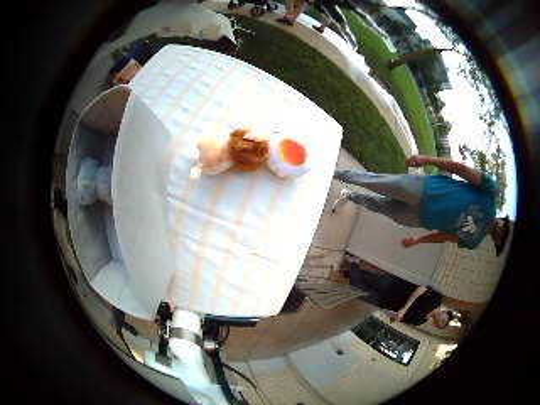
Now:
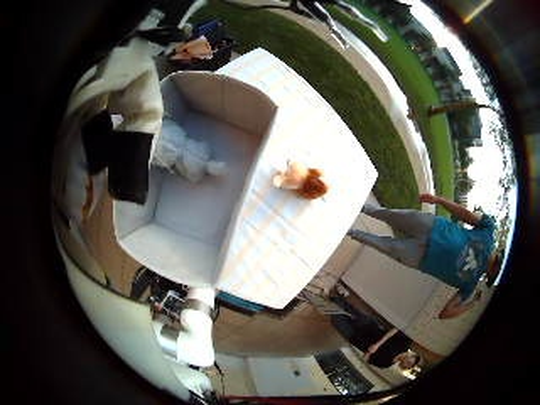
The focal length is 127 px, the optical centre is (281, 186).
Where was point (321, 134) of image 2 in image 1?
[245, 98]
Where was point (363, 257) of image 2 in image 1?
[363, 220]
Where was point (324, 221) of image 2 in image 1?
[284, 205]
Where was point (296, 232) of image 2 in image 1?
[248, 230]
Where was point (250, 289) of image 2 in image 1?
[228, 305]
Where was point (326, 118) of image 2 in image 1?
[248, 80]
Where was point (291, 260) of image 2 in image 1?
[258, 264]
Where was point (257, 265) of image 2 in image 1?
[219, 280]
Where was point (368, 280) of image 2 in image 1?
[374, 245]
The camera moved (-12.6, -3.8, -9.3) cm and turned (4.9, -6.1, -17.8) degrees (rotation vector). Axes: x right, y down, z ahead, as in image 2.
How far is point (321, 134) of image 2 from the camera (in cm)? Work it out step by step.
In image 1: (245, 98)
Lens distortion: too large to triangulate
Depth ≈ 38.9 cm
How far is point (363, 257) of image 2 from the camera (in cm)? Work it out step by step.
In image 1: (363, 220)
Lens distortion: too large to triangulate
Depth ≈ 139.7 cm
